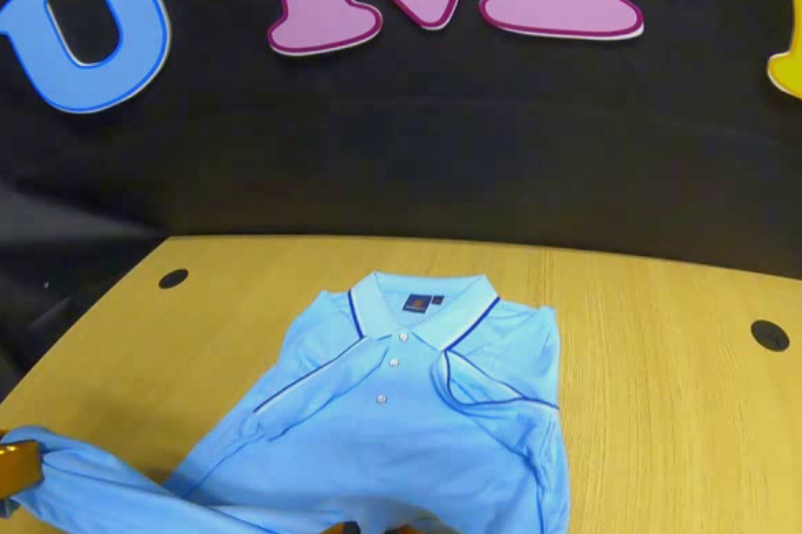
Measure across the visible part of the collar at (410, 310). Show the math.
Physical size ≈ 14.6 cm
Endpoints: (352, 309), (485, 313)
Size in the image = √((485 - 352)² + (313 - 309)²) = 133 px
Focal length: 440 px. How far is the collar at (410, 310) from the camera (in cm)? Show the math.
Distance from the camera = focal length × physical size / size in the image = 440 × 14.6 / 133 = 48.3 cm
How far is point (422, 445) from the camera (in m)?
0.342
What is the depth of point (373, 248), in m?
0.615
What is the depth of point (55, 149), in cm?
54.8
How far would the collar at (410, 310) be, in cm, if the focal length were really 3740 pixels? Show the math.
Distance from the camera = focal length × physical size / size in the image = 3740 × 14.6 / 133 = 410.6 cm
